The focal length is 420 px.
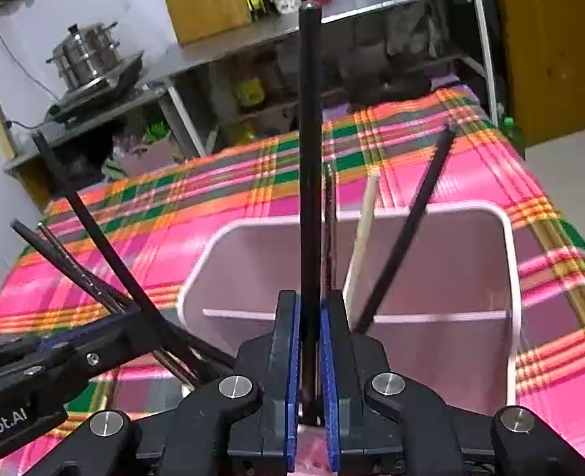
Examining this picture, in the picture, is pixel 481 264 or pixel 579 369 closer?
pixel 481 264

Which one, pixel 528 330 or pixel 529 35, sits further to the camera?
pixel 529 35

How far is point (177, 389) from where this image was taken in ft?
1.05

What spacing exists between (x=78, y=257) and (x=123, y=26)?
51.80 inches

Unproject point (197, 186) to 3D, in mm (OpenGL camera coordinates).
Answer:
(-131, 70, -563)

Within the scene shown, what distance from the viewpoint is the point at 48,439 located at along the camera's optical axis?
31.3cm

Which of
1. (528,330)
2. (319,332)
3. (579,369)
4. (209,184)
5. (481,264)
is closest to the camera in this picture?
(319,332)

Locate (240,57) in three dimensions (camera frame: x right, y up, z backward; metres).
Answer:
(-0.198, 0.661, -1.431)

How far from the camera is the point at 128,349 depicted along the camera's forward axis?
0.15m

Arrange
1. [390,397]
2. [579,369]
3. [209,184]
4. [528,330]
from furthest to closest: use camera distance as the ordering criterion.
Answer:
[209,184] → [528,330] → [579,369] → [390,397]

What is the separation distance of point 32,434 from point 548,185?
1553 millimetres

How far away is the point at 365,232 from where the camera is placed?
0.15 meters

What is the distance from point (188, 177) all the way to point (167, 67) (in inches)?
32.47

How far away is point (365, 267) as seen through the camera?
20.0 cm

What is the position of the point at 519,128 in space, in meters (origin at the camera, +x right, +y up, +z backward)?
(0.822, 0.380, -1.307)

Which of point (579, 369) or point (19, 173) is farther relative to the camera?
point (19, 173)

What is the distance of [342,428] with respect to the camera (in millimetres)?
73

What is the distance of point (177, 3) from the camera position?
1365 millimetres

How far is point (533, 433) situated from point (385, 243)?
0.454 ft

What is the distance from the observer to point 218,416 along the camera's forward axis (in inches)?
2.90

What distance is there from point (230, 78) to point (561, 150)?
1.33 meters

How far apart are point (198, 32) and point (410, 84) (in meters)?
0.82

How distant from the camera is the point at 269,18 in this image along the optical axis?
1.33 m
